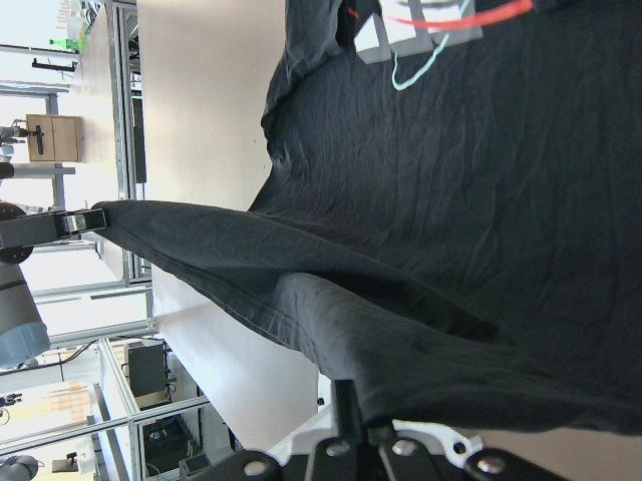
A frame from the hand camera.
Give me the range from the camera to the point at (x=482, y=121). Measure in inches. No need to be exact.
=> 14 in
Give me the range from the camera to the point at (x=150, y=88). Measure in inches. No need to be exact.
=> 53 in
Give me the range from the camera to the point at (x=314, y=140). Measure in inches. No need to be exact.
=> 22 in
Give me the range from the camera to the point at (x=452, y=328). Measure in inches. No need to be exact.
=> 14 in
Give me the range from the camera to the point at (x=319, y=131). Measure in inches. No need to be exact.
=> 22 in
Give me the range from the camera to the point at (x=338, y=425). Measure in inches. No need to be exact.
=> 5 in
